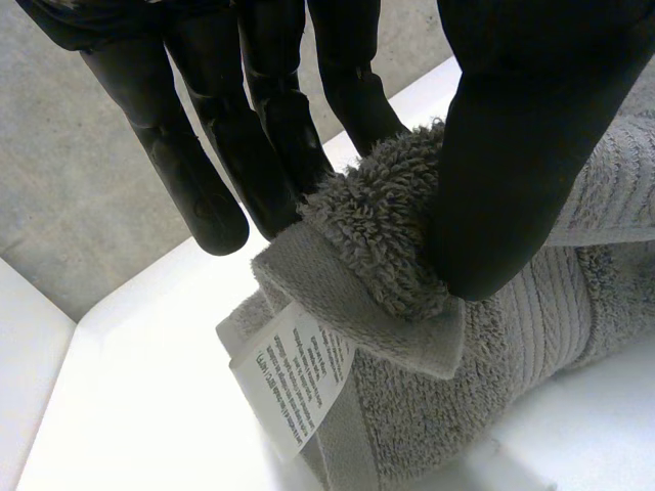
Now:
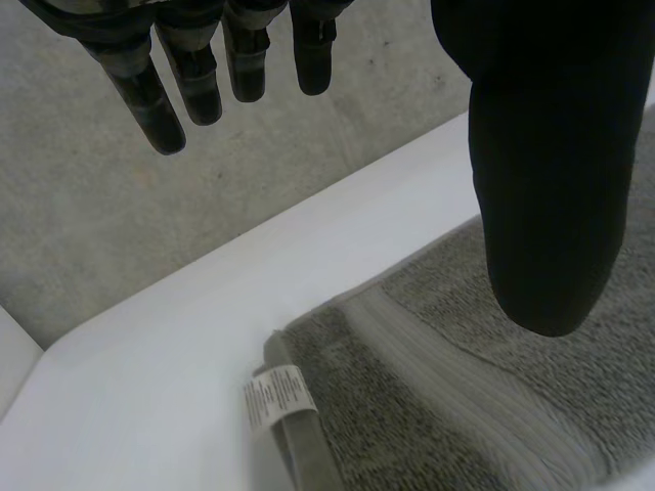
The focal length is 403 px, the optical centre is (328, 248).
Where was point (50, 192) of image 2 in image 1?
[61, 167]
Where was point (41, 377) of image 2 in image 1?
[81, 344]
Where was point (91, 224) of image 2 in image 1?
[105, 196]
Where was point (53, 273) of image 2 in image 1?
[74, 248]
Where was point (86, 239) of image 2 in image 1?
[102, 211]
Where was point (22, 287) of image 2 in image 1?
[46, 264]
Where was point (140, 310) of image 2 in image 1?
[165, 273]
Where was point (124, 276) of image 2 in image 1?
[143, 245]
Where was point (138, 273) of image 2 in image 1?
[156, 241]
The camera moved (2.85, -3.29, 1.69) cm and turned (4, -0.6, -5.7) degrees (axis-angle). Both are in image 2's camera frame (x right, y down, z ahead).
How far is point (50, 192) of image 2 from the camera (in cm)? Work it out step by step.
Match in image 1: (61, 167)
Lens distortion: small
Corrected for the turn = (61, 167) rotated by (-4, 0.6, 5.7) degrees = (78, 171)
Disparity in x = 78 - 50 = 28 px
Pixels from centre = 78 - 328 = -250 px
Depth = (focal length * move right - pixels from centre * move ahead) / disparity = (403 * 2.85 - (-250) * 1.69) / 28 = (1148.55 - (-422.5)) / 28 = 1571.05 / 28 = 56.1 cm
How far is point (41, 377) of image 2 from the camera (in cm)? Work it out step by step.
Match in image 1: (81, 344)
Lens distortion: small
Corrected for the turn = (81, 344) rotated by (-4, 0.6, 5.7) degrees = (73, 348)
Disparity in x = 73 - 41 = 32 px
Pixels from centre = 73 - 328 = -255 px
Depth = (focal length * move right - pixels from centre * move ahead) / disparity = (403 * 2.85 - (-255) * 1.69) / 32 = (1148.55 - (-430.95)) / 32 = 1579.5 / 32 = 49.4 cm
